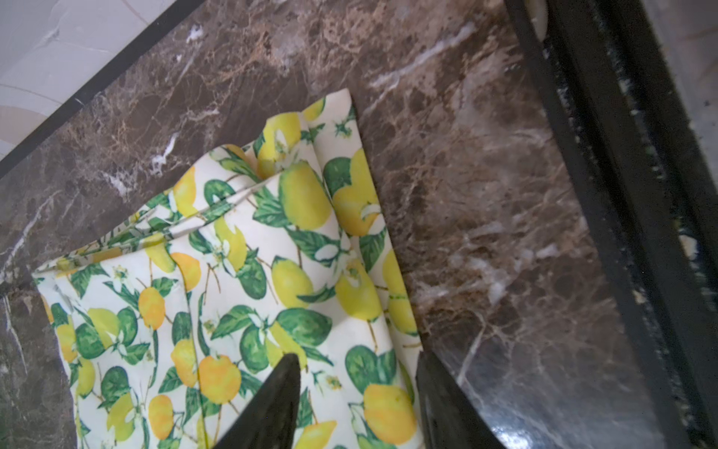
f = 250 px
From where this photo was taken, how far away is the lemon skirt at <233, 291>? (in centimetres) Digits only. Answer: 12.7
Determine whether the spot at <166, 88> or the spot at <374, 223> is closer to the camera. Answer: spot at <374, 223>
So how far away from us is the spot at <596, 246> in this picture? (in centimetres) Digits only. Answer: 9.4
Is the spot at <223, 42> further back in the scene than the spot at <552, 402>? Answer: Yes.
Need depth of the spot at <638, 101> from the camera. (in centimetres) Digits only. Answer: 9.4
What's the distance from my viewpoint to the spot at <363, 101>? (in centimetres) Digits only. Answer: 11.8
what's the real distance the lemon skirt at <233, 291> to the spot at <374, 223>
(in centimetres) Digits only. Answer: 7.9
